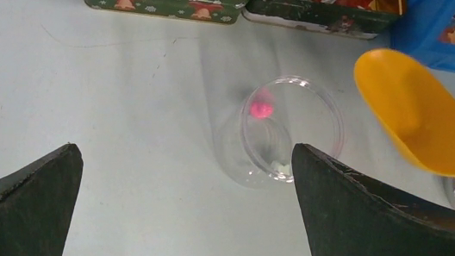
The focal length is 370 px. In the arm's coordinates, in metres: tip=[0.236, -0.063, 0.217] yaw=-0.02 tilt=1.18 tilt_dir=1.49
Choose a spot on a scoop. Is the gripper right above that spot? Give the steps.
Scoop: at (433, 130)
Where the gripper would land: (153, 190)
Error right in the picture: about 0.223 m
Error up in the picture: about 0.042 m
Picture right, in the arm's axes = (cos(yaw), sin(yaw)) = (cos(-0.02), sin(-0.02)) = (1.000, -0.020)
Picture up, in the arm's axes = (-sin(yaw), cos(yaw)) = (0.020, 1.000)
Move = error right * picture right + error up * picture up = 0.223 * (1.000, -0.020) + 0.042 * (0.020, 1.000) = (0.224, 0.038) m
Goal = tip + move = (0.236, -0.063) + (0.224, 0.038) = (0.460, -0.025) m
Length of the move = sqrt(0.224^2 + 0.038^2) = 0.227 m
Lined up (within 0.02 m)? 0.227 >= 0.02, so no
